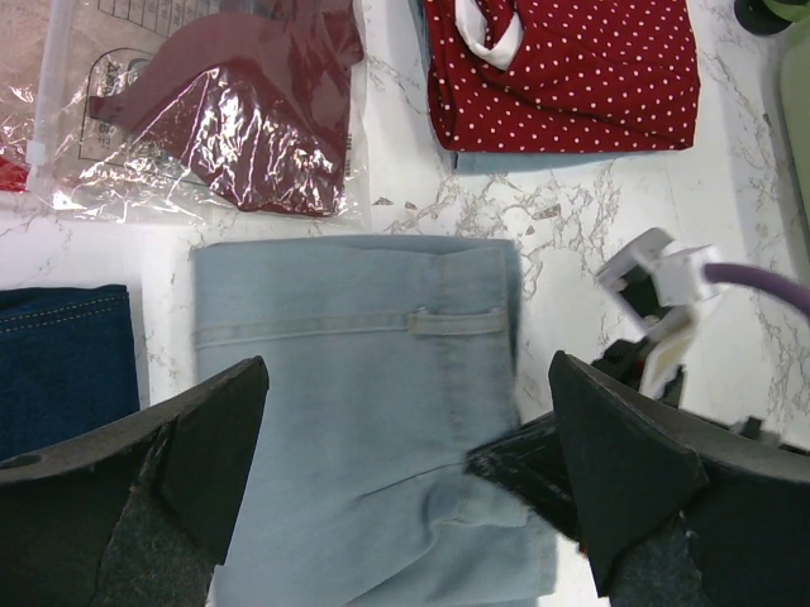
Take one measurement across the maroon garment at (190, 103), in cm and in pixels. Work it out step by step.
Physical size ~ 14.9 cm
Edges: (104, 97), (348, 115)
Size in the image = sqrt((348 - 104)**2 + (115 - 97)**2) = 245 px
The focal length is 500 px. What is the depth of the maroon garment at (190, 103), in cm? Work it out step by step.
Depth = focal length * physical size / size in the image = 500 * 14.9 / 245 = 30.4 cm
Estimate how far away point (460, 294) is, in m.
0.32
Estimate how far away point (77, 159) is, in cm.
28.6
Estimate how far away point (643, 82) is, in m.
0.35
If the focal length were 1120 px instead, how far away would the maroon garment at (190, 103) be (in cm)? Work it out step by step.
Depth = focal length * physical size / size in the image = 1120 * 14.9 / 245 = 68.1 cm
